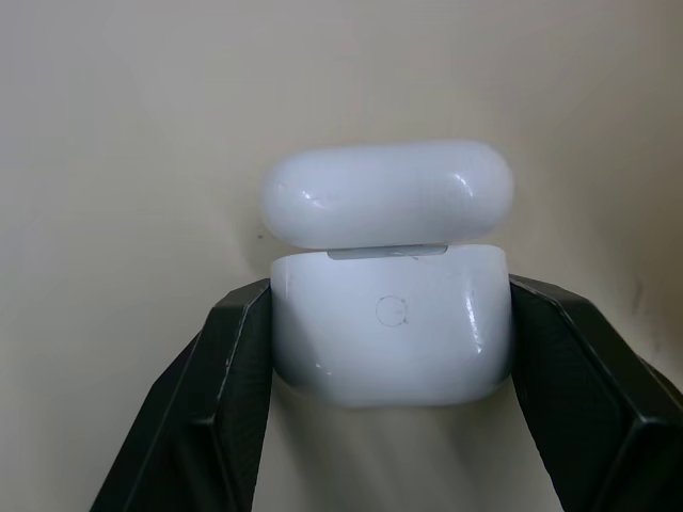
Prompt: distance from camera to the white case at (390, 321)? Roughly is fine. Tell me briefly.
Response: From where the picture was taken, the white case at (390, 321) is about 8 centimeters away.

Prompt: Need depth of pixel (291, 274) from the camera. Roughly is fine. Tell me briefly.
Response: Measured from the camera, pixel (291, 274) is 9 centimeters away.

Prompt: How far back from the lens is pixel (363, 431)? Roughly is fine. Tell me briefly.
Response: The camera is separated from pixel (363, 431) by 9 centimeters.

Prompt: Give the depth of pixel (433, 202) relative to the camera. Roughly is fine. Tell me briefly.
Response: The camera sees pixel (433, 202) at a depth of 8 centimeters.

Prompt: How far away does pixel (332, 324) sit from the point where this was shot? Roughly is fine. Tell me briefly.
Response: From the viewpoint of this photo, pixel (332, 324) is 8 centimeters away.

